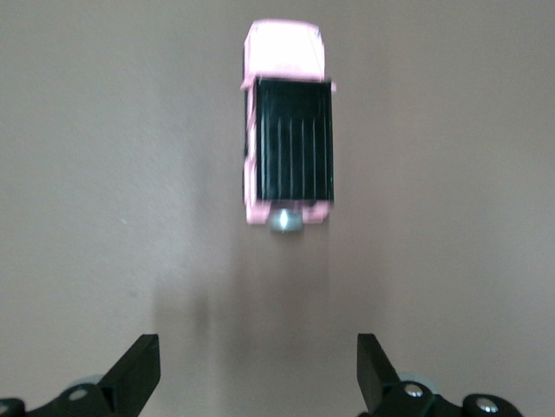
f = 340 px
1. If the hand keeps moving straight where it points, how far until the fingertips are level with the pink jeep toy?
0.7 inches.
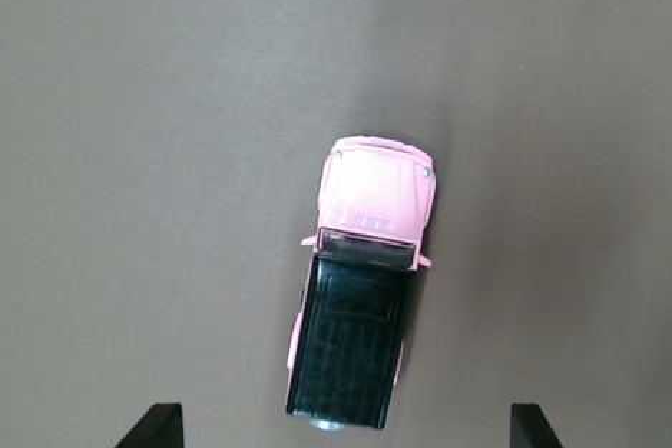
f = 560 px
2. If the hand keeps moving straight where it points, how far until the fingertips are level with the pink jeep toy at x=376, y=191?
3.4 inches.
